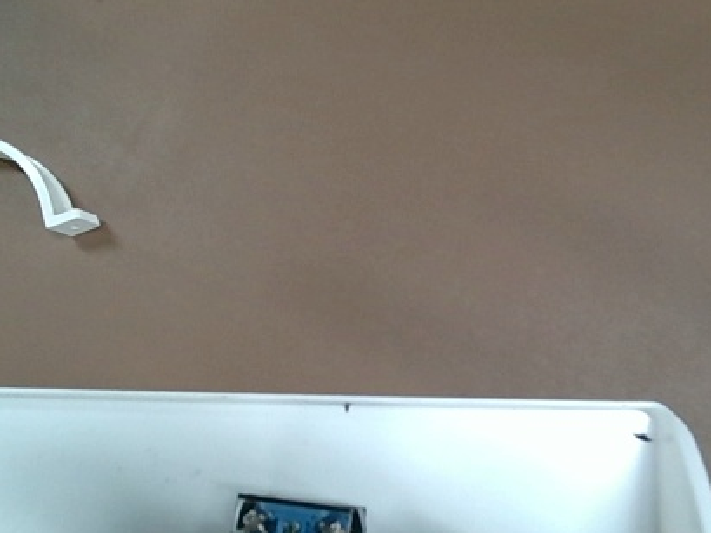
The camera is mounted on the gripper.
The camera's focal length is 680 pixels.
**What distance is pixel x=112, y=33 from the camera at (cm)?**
Seen from the camera, pixel x=112, y=33 lies at a depth of 52 cm.

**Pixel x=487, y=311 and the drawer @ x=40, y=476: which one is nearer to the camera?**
Checking pixel x=487, y=311 against the drawer @ x=40, y=476, the one with less depth is the drawer @ x=40, y=476.

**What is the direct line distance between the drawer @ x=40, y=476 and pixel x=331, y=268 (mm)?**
The estimated distance from pixel x=331, y=268 to the drawer @ x=40, y=476 is 250 mm.

